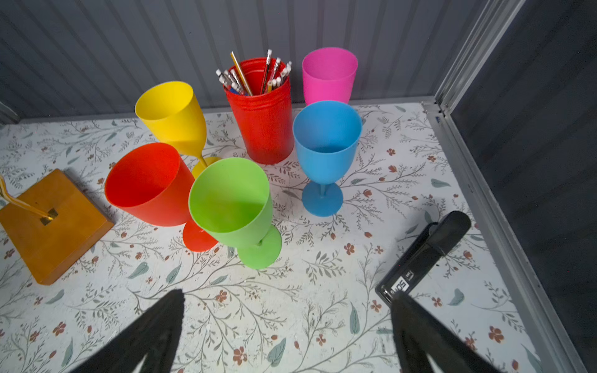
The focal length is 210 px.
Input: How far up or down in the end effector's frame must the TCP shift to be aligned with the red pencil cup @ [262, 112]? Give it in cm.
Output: 3.1 up
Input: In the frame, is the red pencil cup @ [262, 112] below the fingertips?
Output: no
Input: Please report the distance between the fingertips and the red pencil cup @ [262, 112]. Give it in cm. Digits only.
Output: 28.2
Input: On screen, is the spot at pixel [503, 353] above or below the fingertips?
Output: below
